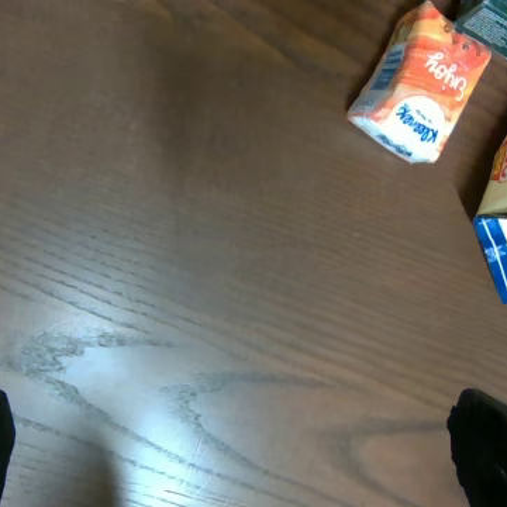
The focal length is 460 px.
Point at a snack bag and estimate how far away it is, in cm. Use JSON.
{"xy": [407, 107], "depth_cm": 24.6}
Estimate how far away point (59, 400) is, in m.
0.278
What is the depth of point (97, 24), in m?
0.250
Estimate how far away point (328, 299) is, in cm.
29.4
